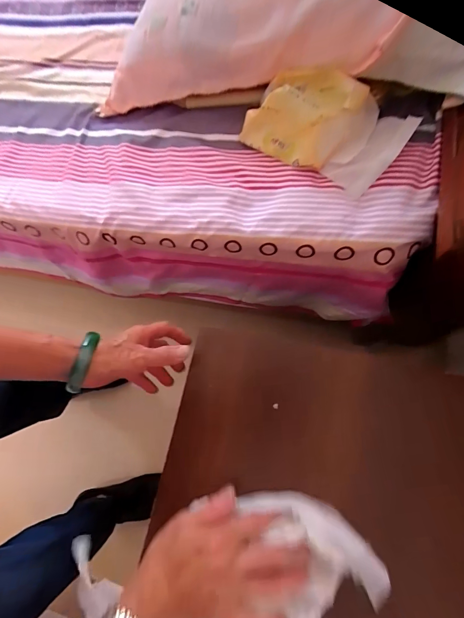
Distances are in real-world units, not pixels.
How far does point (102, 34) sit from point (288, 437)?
2.353 ft

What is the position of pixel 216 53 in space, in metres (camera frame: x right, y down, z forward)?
(-0.020, -0.327, 0.423)

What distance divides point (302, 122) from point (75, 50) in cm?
42.8

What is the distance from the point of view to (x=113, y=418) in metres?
1.011

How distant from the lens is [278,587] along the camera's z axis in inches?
11.87

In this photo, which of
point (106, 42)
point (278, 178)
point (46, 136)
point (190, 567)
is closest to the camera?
point (190, 567)

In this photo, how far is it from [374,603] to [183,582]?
0.173 m

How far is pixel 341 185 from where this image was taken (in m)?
0.386

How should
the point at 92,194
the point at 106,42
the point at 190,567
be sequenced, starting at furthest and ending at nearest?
the point at 106,42 > the point at 92,194 > the point at 190,567

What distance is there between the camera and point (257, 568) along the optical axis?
29.9 cm

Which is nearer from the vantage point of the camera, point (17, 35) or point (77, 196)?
point (77, 196)

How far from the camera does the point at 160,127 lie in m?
0.464

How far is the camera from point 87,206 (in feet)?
1.479

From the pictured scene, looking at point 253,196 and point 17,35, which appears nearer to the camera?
point 253,196

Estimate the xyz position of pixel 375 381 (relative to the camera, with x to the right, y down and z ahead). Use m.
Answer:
(0.183, 0.092, 0.422)

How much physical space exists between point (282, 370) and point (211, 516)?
0.608 feet

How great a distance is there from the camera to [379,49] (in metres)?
0.343

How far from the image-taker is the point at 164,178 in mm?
439

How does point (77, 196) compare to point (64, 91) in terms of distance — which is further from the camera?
point (64, 91)

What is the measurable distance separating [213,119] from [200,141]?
0.040 m

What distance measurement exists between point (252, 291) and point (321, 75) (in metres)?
0.289

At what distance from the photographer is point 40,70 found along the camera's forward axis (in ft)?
1.788

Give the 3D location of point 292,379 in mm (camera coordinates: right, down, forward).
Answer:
(79, 92, 435)
